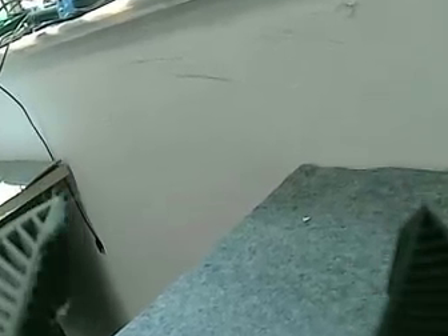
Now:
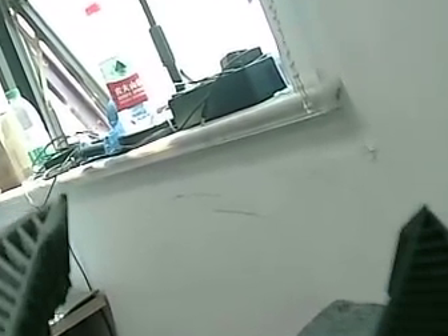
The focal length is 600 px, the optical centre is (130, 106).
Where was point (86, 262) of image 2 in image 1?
[46, 132]
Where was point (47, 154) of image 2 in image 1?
out of view
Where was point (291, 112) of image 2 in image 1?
out of view
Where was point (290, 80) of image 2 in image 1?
out of view
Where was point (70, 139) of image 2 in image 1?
[23, 3]
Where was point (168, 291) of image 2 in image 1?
[131, 159]
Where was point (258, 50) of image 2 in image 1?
out of view
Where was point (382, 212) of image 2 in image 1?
[357, 73]
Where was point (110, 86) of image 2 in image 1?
out of view
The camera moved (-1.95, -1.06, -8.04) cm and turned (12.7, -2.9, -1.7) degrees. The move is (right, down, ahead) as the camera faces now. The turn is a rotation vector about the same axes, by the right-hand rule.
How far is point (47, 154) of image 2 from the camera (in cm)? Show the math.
In image 1: out of view, so can't triangulate
Estimated depth ~ 133.4 cm
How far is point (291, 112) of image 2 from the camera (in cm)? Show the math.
In image 1: out of view, so can't triangulate
Estimated depth ~ 71.0 cm
